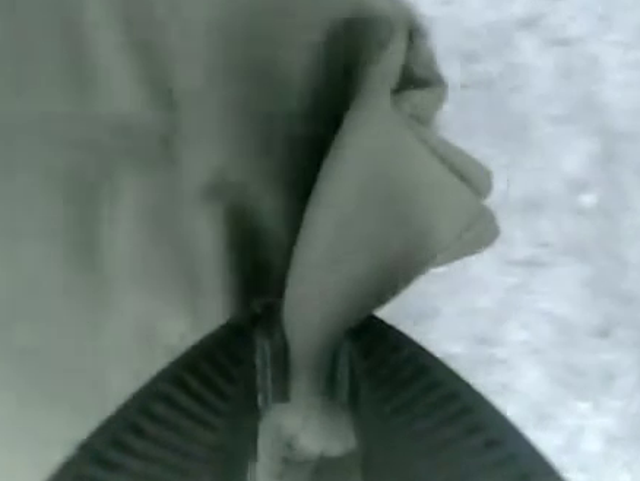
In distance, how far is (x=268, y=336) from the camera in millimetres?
123

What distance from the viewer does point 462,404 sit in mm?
101

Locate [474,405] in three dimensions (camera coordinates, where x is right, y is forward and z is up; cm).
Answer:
(2.3, 10.1, -2.5)

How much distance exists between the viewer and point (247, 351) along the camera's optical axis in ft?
0.385

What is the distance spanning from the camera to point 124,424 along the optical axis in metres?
0.097

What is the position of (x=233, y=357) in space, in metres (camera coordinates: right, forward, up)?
(-0.015, 0.115, -0.020)

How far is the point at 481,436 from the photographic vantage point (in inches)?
3.73

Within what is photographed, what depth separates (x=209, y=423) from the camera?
0.101 metres

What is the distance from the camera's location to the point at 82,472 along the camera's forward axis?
0.088 m

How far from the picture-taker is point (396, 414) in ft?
0.333

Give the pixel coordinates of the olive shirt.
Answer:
[379,220]
